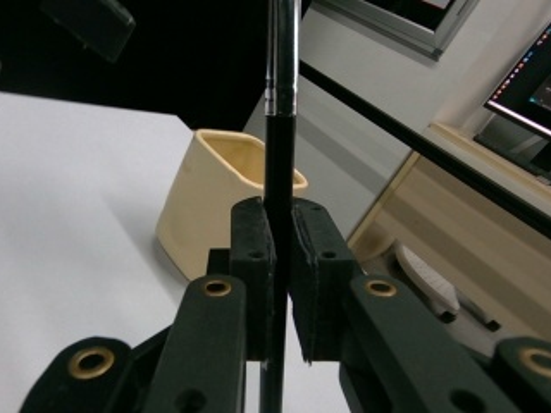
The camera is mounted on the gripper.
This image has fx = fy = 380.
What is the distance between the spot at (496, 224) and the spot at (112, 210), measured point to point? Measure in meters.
1.27 m
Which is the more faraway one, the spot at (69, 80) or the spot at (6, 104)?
The spot at (69, 80)
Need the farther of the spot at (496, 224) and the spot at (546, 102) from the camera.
The spot at (546, 102)
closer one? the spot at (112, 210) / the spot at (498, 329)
The spot at (112, 210)
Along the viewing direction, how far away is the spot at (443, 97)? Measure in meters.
1.29 m
